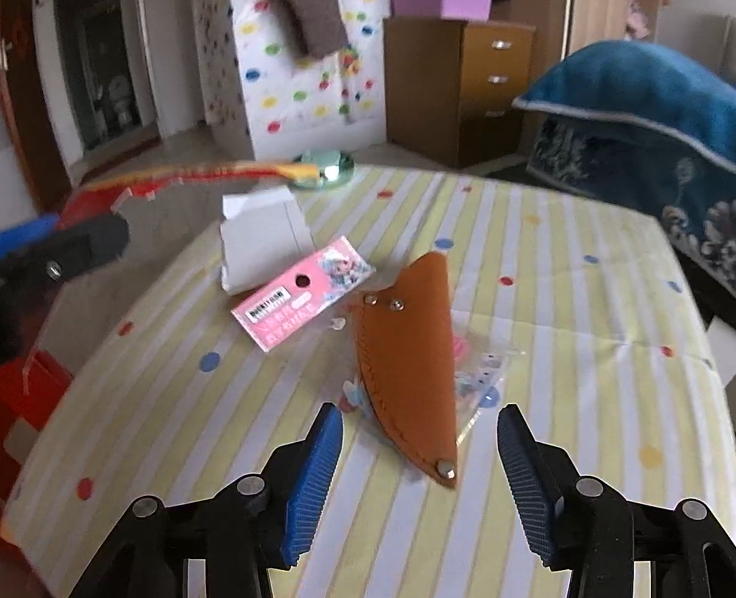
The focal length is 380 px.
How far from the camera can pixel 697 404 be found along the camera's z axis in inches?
5.96

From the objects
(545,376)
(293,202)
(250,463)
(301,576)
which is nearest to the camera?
(301,576)

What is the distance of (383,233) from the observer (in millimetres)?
295

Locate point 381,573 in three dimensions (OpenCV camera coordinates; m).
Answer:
(0.002, 0.109, 0.120)

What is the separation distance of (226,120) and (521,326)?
5.356ft

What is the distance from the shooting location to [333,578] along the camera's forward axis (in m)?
0.120

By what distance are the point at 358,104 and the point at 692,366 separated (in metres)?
1.504

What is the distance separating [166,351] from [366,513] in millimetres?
165

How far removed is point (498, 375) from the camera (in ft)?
0.610

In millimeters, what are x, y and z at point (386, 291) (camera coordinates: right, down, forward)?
(11, -4, 217)

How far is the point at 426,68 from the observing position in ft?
3.872

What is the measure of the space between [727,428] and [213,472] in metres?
0.298

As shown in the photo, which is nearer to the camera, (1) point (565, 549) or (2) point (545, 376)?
(1) point (565, 549)

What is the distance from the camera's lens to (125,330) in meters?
0.241

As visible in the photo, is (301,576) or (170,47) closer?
(301,576)

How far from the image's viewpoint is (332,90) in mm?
1298

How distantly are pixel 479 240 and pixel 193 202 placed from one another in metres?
1.407

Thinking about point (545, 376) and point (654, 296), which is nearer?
point (545, 376)

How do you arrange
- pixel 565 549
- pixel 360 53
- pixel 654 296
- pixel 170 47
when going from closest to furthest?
pixel 565 549
pixel 654 296
pixel 360 53
pixel 170 47

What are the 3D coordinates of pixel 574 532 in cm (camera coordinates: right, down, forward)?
(4.0, 4.7, 5.6)

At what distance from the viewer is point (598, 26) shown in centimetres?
103.5

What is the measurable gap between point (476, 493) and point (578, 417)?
2.67 inches

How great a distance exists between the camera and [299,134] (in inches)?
52.93
